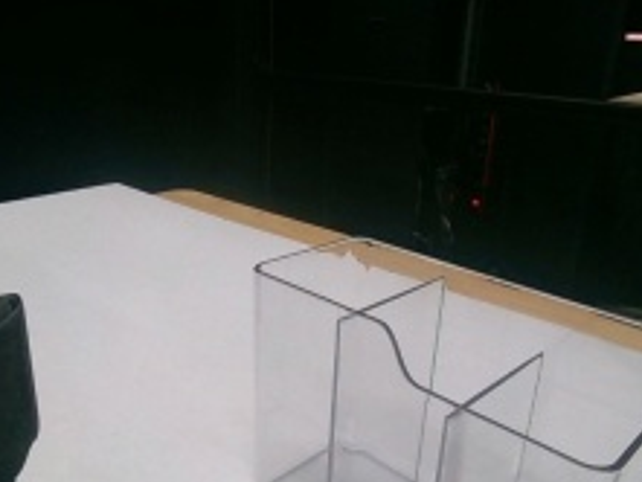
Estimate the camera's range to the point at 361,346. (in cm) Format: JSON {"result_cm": 18.9}
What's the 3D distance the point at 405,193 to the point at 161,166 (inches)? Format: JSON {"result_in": 25.6}
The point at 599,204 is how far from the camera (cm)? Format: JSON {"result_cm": 176.0}
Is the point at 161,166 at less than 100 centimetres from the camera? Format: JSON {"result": false}
